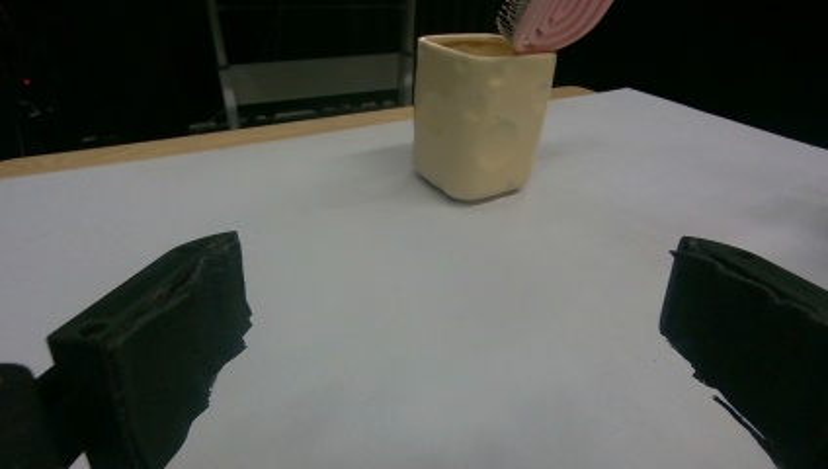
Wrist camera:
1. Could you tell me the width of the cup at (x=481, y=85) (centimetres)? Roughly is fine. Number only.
10
